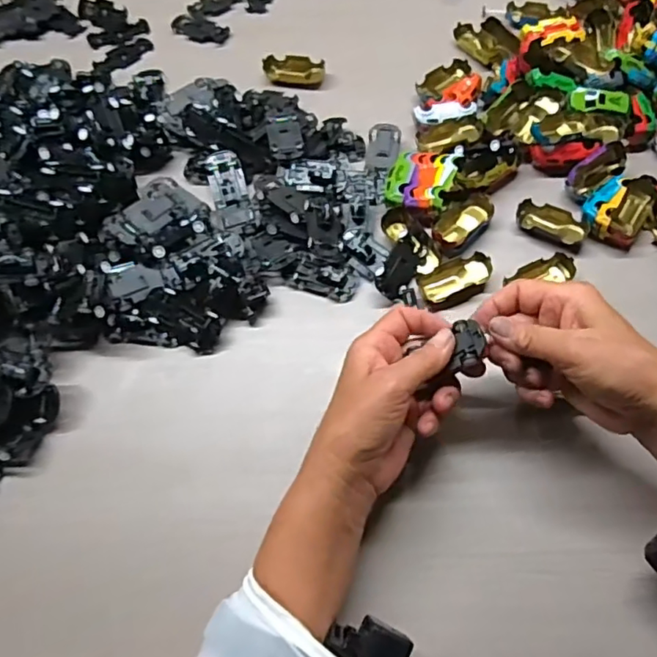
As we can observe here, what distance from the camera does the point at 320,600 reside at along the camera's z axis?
12.79 inches

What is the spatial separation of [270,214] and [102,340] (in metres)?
0.170

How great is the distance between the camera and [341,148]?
0.538 m

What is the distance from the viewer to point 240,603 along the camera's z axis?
13.00 inches

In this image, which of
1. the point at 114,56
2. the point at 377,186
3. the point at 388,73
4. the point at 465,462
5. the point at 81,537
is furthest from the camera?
the point at 114,56

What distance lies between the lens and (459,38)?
593mm

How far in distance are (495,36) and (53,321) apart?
1.690ft

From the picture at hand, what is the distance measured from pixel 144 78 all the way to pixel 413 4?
12.28 inches

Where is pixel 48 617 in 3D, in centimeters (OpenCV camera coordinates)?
(-18.7, 20.1, 44.3)

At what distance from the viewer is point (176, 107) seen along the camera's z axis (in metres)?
0.583

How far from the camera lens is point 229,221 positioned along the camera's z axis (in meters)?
0.513

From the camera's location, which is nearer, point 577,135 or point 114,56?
point 577,135

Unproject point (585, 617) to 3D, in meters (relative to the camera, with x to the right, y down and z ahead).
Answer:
(0.164, 0.183, 0.331)

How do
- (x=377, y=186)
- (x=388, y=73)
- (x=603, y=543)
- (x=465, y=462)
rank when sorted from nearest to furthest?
(x=603, y=543) → (x=465, y=462) → (x=377, y=186) → (x=388, y=73)

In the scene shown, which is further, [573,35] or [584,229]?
[573,35]

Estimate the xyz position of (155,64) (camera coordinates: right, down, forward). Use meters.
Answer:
(-0.175, -0.285, 0.638)

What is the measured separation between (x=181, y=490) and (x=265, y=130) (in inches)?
12.83

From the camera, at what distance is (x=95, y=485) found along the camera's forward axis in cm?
45.9

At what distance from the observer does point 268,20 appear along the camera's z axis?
25.84 inches

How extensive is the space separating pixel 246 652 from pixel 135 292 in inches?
11.21

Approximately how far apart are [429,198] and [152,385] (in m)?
0.271

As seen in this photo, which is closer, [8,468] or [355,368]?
[355,368]

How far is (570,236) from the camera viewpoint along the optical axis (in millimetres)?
465
